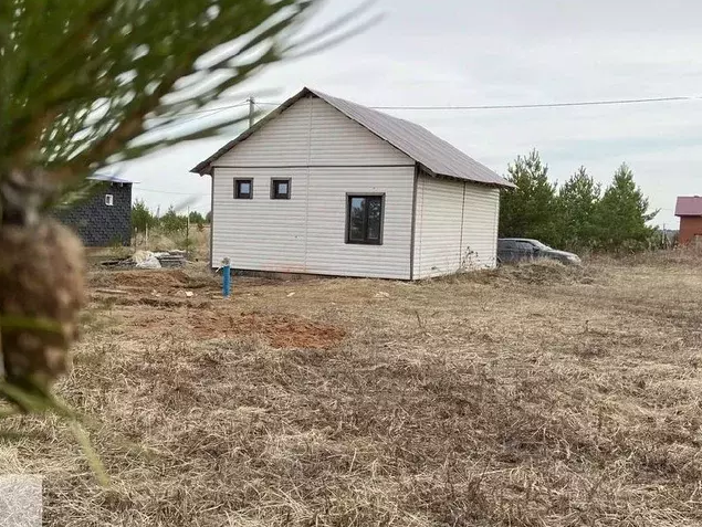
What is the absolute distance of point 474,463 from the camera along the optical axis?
563 cm

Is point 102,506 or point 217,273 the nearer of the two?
point 102,506

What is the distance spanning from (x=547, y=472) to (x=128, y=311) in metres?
8.85

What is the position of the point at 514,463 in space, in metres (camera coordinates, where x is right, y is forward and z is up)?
(1.25, 5.75, -1.54)

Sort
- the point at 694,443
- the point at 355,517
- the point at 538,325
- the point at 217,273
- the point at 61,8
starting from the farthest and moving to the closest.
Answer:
the point at 217,273 → the point at 538,325 → the point at 694,443 → the point at 355,517 → the point at 61,8

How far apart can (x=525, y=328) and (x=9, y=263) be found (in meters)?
12.1

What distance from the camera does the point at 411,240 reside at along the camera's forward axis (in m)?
19.5

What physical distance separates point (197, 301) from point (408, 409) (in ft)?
27.9

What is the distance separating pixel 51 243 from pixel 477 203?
24250 millimetres

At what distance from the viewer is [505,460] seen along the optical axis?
19.1ft

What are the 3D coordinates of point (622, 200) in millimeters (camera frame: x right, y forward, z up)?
(14335, 40994, 3290)

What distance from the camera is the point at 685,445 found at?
20.6 ft

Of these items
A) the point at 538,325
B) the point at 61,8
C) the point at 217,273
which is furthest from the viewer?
the point at 217,273

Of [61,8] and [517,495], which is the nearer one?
[61,8]

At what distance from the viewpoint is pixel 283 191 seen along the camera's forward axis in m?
20.9

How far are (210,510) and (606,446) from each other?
3.38m

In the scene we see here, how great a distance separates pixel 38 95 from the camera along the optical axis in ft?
1.71

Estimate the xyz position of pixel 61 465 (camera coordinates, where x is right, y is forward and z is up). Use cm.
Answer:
(-209, 512, -146)

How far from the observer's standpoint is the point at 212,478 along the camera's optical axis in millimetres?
4971

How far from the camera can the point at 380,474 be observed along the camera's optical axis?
5292 millimetres

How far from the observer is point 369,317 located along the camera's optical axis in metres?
12.9

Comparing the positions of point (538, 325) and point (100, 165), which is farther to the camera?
point (538, 325)

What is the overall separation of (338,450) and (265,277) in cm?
1521
